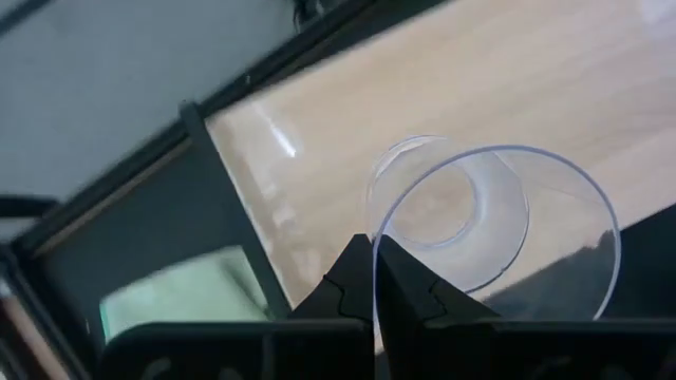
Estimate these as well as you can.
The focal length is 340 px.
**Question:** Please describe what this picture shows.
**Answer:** A black gripper is positioned at a clear plastic cup above a glossy, light wood-coloured surface, with a pale green item lying on a dark area to the left.

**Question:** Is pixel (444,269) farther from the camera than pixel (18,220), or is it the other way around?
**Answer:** pixel (18,220)

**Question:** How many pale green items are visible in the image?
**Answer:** One item

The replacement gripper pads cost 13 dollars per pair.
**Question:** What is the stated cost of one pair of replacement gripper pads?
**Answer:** 13 dollars

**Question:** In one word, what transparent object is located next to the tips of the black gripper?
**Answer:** Cup

